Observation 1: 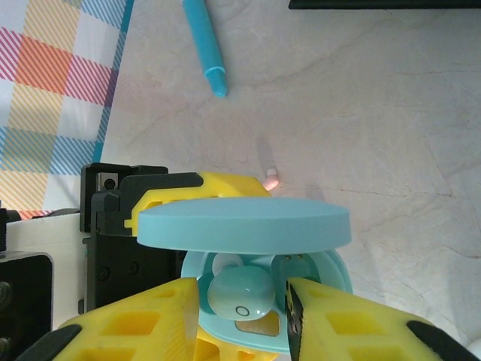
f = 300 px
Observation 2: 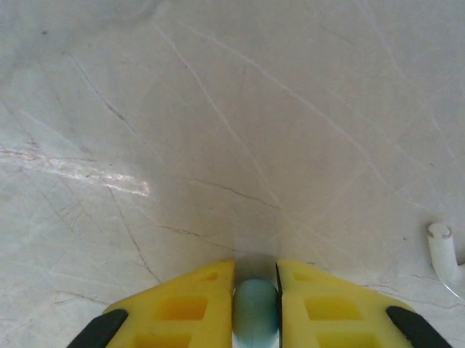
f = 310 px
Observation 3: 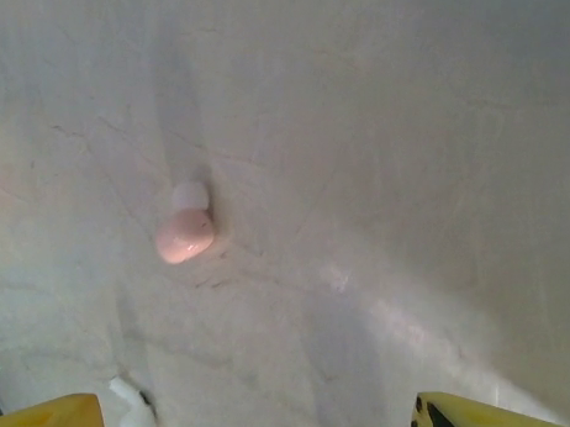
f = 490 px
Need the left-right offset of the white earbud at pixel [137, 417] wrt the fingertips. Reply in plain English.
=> To line the gripper up with the white earbud at pixel [137, 417], it needs to move 47mm left.
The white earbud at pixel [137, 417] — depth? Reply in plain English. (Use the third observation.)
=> The distance from the camera to the white earbud at pixel [137, 417] is 197mm.
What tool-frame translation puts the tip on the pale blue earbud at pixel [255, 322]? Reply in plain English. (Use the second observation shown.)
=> For the tool tip to get to the pale blue earbud at pixel [255, 322], move it 0mm left, 0mm down and 15mm back.
